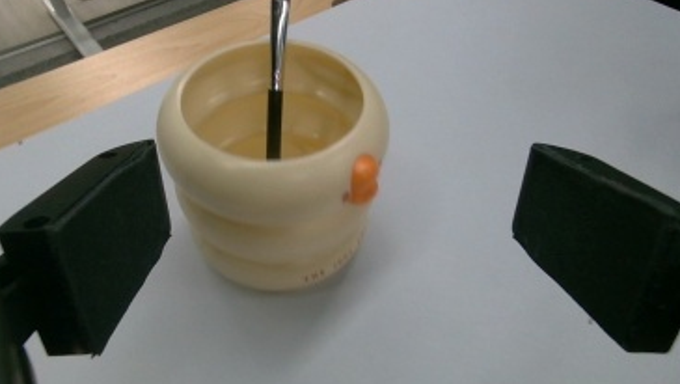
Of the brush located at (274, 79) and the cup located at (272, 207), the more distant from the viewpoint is the brush.
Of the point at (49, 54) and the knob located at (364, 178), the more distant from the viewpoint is the point at (49, 54).
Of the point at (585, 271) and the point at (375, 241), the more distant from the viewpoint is the point at (375, 241).
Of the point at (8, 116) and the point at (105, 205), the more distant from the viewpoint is the point at (8, 116).
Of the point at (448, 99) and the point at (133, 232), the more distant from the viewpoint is the point at (448, 99).
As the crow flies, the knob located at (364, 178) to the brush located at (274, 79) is 2.7 inches.
